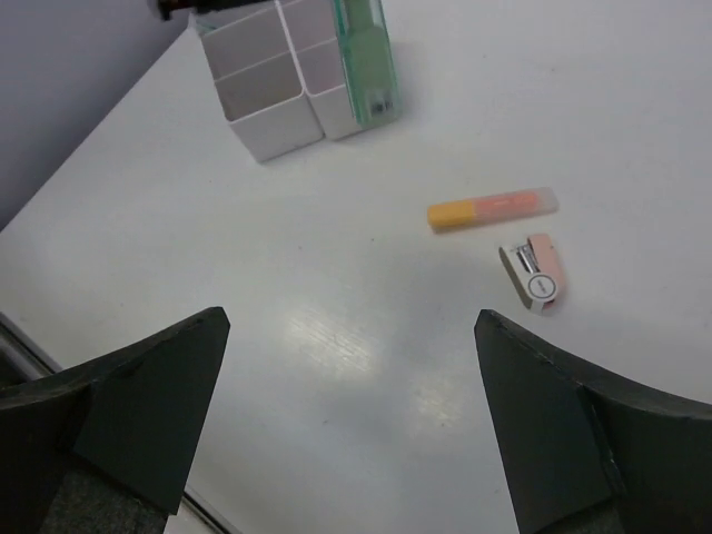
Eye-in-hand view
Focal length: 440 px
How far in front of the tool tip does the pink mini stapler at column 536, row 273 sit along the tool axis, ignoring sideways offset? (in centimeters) Roughly 14.7 cm.
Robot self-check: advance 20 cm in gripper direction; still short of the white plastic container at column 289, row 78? Yes.
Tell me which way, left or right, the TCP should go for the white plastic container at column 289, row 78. Left.
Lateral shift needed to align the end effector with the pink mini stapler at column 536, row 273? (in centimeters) 14.7 cm right.
